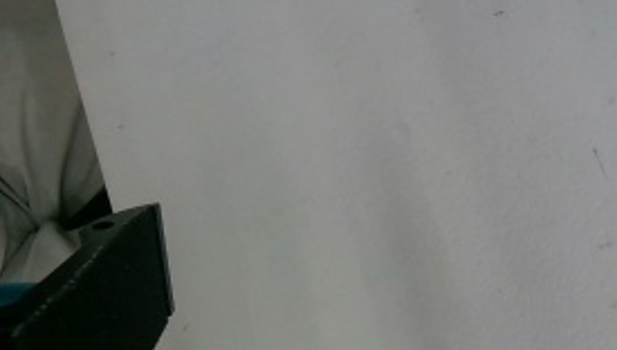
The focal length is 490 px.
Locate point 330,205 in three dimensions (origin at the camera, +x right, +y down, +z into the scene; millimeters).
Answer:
(12, 15, 243)

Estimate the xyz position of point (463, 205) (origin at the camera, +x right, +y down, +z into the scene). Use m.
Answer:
(0.075, 0.015, 0.232)

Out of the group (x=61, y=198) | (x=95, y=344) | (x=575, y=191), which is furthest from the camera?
(x=61, y=198)

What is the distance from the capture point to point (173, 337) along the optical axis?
0.245m

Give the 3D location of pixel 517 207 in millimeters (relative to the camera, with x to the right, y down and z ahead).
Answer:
(101, 16, 228)

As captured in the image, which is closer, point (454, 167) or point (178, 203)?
point (454, 167)

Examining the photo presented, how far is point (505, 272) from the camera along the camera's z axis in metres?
0.224

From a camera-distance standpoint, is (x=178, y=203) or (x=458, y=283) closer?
(x=458, y=283)

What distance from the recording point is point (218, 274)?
9.71 inches

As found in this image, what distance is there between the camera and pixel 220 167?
0.256 m

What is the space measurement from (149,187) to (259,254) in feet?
0.226

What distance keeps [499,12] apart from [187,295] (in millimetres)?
214

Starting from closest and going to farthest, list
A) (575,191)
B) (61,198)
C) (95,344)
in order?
(95,344) → (575,191) → (61,198)

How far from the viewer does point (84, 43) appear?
284 millimetres

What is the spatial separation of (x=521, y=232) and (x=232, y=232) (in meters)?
0.142

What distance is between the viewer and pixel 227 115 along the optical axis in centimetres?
26.0

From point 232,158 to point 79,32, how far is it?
11.8cm

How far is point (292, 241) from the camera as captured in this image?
24.3cm

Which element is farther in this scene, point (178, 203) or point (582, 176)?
point (178, 203)

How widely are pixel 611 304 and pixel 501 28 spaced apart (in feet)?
0.474

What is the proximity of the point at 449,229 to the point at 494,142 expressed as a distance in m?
0.049

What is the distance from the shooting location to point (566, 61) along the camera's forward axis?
23.5 cm

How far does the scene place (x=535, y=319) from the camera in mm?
218
